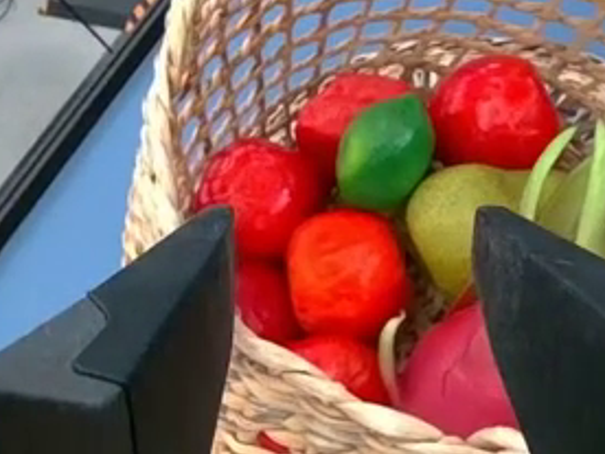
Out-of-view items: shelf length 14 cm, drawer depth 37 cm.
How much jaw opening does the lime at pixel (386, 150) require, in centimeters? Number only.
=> 5.0
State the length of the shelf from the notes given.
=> The shelf is 14 cm long.
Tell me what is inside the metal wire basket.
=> The basket is woven, not metal wire; it holds fruit and vegetables.
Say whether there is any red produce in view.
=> Yes, there is.
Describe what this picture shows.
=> Two dark gripper fingers reach over a woven basket of red, green and yellowish-green produce on a blue surface.
